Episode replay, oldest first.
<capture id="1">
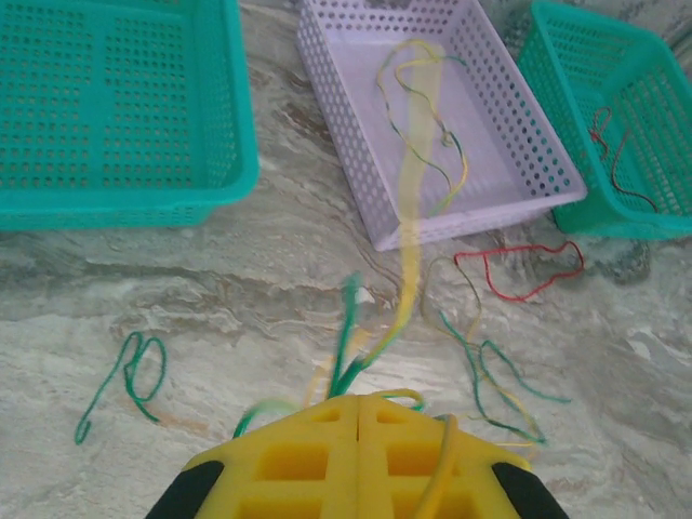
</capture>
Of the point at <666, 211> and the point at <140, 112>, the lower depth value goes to the point at <140, 112>.
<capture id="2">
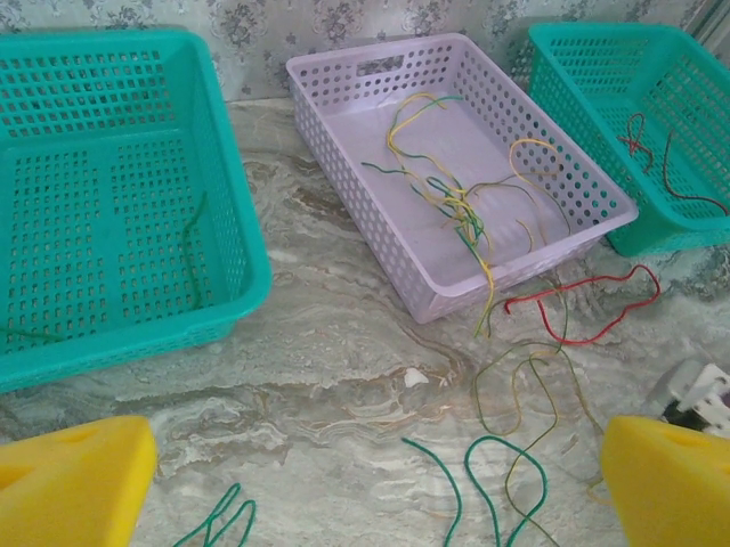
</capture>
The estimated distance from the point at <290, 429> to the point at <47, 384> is 20.0 cm.
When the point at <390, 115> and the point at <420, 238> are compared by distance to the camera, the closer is the point at <420, 238>.
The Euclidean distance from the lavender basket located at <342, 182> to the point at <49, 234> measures 29.1 cm.
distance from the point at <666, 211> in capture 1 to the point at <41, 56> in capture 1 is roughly 80.9 cm
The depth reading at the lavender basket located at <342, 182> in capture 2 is 47.0 cm.
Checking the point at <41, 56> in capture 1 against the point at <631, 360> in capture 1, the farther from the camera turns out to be the point at <631, 360> in capture 1.
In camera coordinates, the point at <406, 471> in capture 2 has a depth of 36.2 cm.
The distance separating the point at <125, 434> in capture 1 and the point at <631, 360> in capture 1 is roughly 54.2 cm.
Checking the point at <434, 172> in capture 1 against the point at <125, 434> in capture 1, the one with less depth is the point at <125, 434> in capture 1.
